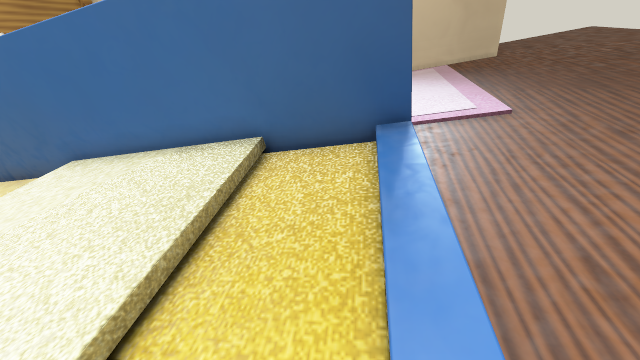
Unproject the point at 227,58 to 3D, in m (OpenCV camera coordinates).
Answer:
(-0.128, -0.168, 0.329)

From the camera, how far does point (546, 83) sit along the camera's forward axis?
1.62 meters

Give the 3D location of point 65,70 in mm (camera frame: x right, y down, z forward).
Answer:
(-406, -175, 380)

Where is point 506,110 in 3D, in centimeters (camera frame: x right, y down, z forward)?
(105.9, -39.5, 135.5)

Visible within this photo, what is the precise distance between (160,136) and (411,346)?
0.48m

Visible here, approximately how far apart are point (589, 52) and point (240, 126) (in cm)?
299.9

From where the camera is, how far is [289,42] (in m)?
0.30

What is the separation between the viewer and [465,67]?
2344 mm

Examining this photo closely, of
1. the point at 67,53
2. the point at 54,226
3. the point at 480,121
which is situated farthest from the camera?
the point at 480,121

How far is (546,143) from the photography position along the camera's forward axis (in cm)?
106.2

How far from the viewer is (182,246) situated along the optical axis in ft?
0.72

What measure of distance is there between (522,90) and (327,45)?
1.92m

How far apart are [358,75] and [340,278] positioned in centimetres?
25.4

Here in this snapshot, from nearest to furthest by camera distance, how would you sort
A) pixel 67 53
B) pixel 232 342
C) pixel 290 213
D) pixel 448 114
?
pixel 232 342
pixel 290 213
pixel 67 53
pixel 448 114

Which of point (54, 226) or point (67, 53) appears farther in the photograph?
point (67, 53)

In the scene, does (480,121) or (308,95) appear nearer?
(308,95)

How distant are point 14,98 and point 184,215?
487mm

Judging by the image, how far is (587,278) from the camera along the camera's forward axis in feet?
1.91

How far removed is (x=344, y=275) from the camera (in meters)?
0.18

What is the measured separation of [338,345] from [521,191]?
3.320 ft

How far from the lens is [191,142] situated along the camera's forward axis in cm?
42.1

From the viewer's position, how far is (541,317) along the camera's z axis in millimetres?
534

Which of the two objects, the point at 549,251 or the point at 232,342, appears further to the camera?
the point at 549,251
